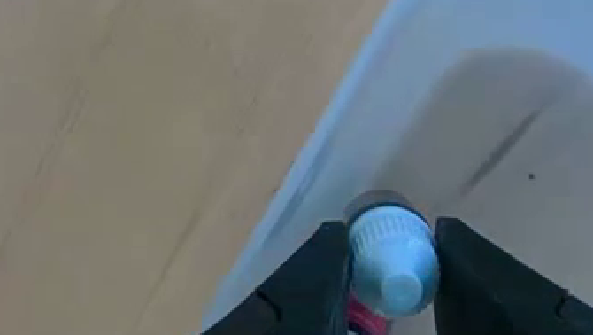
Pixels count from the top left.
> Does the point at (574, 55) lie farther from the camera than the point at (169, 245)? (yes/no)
No
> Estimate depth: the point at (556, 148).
Approximately 0.124 m
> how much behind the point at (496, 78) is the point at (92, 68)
Approximately 0.027 m
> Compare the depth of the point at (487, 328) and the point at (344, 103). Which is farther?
The point at (344, 103)
